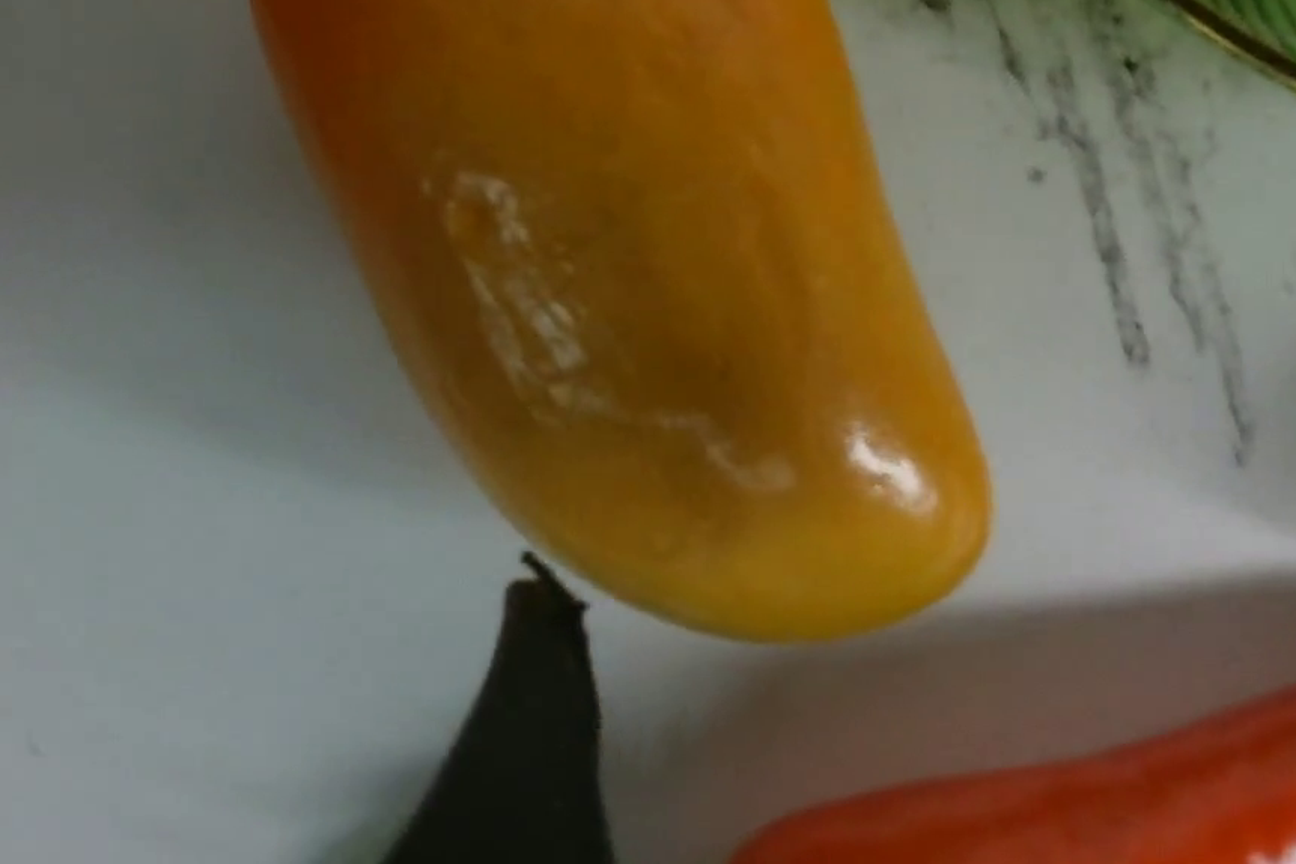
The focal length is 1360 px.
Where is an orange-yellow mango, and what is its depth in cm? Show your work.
Position in the image: (596, 217)
Endpoints: (369, 288), (859, 102)
Span in pixels = sqrt((859 - 369)^2 + (288 - 102)^2) = 524 px
Physical span: about 5.9 cm
Depth = focal length * physical span / span in pixels = 1360 * 5.9 / 524 = 15.3 cm
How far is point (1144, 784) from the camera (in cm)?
18.9
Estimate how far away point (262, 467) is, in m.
0.20
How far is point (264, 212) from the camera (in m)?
0.20
